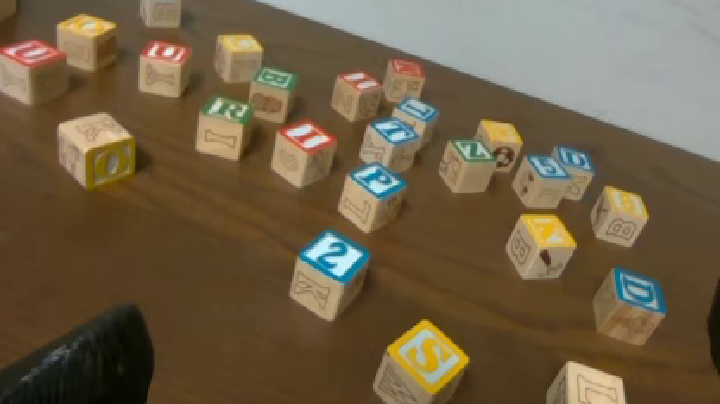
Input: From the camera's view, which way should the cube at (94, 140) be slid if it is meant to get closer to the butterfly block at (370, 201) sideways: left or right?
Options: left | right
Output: right
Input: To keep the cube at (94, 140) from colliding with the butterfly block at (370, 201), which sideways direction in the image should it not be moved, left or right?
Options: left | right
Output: right
